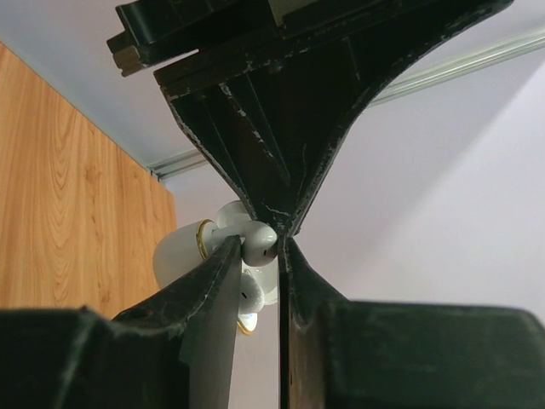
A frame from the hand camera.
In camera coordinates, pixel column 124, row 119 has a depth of 71.1 centimetres.
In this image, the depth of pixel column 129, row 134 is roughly 75.1 centimetres.
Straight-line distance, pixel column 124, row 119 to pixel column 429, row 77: 64.4 centimetres.
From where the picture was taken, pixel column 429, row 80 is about 78.9 centimetres away.
